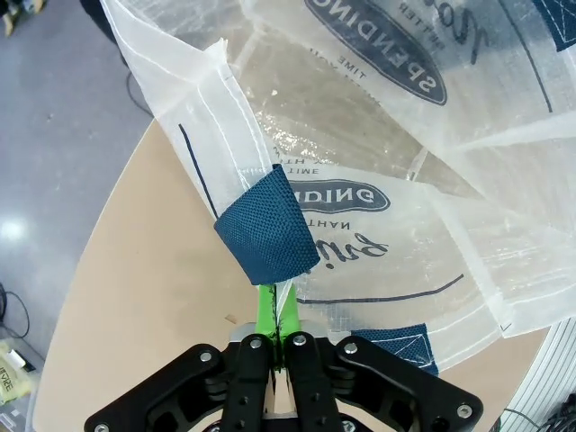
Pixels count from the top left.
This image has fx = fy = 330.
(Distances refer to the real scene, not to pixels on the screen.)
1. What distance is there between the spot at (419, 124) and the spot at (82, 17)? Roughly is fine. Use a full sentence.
The distance of the spot at (419, 124) from the spot at (82, 17) is about 1.92 metres.
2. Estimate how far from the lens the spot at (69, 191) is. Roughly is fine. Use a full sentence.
The depth of the spot at (69, 191) is 1.24 metres.
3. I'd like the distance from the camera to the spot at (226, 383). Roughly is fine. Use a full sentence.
In camera coordinates, the spot at (226, 383) has a depth of 0.10 metres.
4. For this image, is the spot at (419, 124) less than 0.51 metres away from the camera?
Yes
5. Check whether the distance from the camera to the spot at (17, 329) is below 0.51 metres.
No
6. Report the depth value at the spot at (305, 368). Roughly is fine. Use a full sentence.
The depth of the spot at (305, 368) is 0.10 metres.
